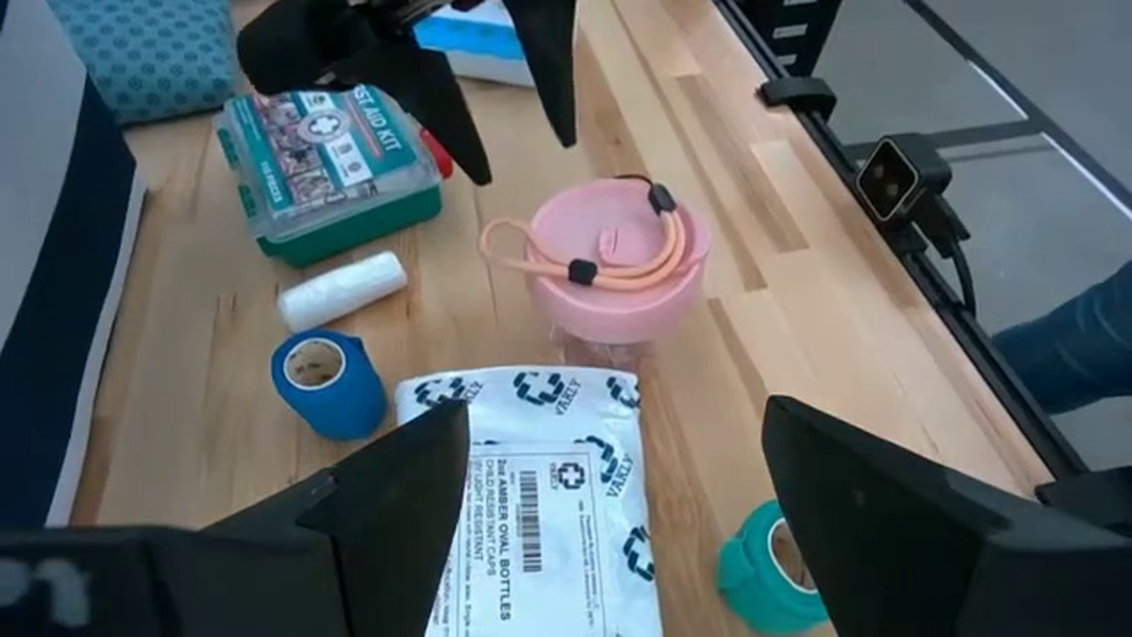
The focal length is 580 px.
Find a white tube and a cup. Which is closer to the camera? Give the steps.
White tube: pixel (342, 289), depth ≈ 34.5 cm
Cup: pixel (618, 262), depth ≈ 27.5 cm
Depths: 27.5 < 34.5
Closer: cup
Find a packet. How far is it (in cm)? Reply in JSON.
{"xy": [552, 496], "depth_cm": 25.1}
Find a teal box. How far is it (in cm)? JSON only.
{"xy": [331, 154], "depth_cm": 37.4}
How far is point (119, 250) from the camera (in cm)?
36.5
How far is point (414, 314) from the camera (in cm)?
36.1
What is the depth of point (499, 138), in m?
0.459
